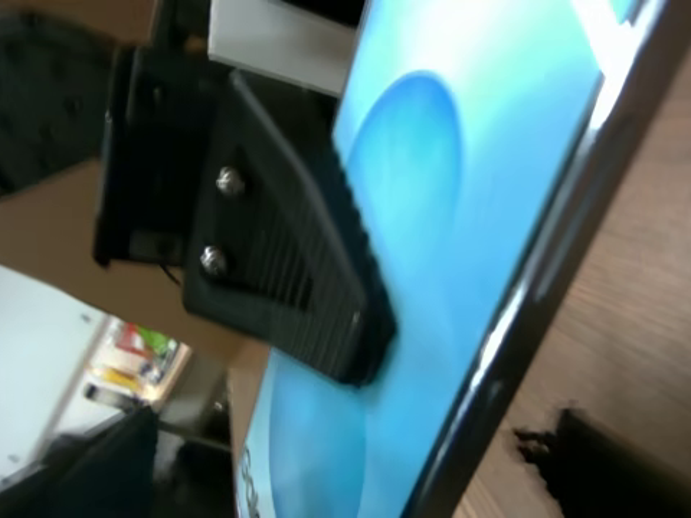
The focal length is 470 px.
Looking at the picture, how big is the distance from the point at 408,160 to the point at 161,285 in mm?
793

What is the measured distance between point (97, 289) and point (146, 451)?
0.786 m

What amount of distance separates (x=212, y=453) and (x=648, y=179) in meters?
2.139

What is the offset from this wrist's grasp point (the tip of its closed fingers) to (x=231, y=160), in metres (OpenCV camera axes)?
(-0.029, -0.058, 0.015)

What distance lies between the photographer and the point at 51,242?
0.750m

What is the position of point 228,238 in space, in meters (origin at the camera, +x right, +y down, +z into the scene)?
(-0.029, -0.005, 0.117)

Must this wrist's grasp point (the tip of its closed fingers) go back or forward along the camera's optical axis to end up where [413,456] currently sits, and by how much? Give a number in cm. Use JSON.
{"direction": "back", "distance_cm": 3.6}

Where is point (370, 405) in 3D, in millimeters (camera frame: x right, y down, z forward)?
(4, 22, 71)

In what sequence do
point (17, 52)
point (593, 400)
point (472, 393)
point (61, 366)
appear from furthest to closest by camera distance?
1. point (61, 366)
2. point (593, 400)
3. point (17, 52)
4. point (472, 393)

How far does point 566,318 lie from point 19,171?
290mm

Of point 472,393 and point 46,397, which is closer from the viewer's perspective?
point 472,393

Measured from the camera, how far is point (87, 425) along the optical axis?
2.094 m

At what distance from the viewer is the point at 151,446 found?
0.311ft

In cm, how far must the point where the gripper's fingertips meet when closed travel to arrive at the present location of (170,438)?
225.1

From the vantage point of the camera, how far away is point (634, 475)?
0.222 feet

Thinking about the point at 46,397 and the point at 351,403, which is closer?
the point at 351,403

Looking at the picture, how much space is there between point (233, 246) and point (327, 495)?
0.203ft

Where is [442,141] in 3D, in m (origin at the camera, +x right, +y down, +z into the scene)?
(0.013, -0.016, 0.063)

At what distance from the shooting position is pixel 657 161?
0.920 ft

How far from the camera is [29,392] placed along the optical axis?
2.034 meters

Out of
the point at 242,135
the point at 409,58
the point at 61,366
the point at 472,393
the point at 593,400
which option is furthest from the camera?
the point at 61,366

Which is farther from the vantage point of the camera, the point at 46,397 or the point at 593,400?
the point at 46,397

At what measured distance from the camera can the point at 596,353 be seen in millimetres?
254

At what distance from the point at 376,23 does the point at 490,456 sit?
27.1cm

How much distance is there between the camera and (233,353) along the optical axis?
0.855 m

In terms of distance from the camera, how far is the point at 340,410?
80 millimetres

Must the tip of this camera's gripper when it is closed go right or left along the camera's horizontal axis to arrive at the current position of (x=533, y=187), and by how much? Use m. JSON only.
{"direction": "right", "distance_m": 0.017}
